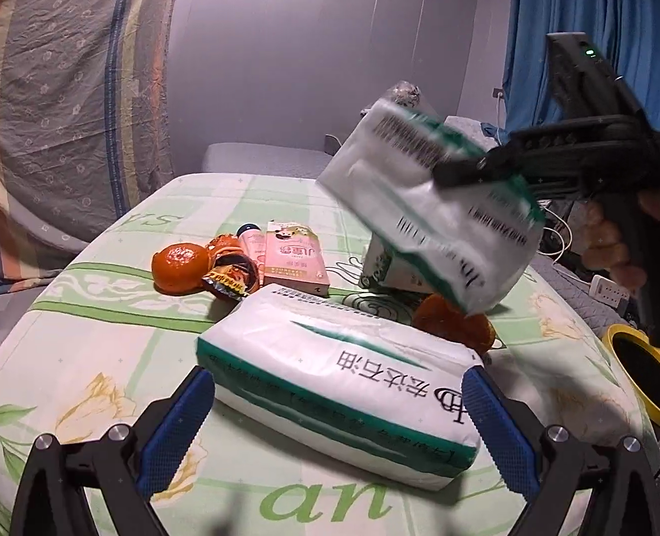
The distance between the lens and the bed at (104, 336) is 0.202m.
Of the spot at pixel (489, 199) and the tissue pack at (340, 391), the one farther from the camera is the spot at pixel (489, 199).
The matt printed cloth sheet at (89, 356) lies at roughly 0.180m from the camera.
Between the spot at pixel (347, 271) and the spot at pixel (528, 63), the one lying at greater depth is the spot at pixel (528, 63).
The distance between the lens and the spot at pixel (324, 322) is 0.171m.
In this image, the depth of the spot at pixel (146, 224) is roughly 0.386m.
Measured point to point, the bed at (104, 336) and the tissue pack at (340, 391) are 0.204m apart.
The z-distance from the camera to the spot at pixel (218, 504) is 0.116m.
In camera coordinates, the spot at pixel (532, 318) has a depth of 0.310m.
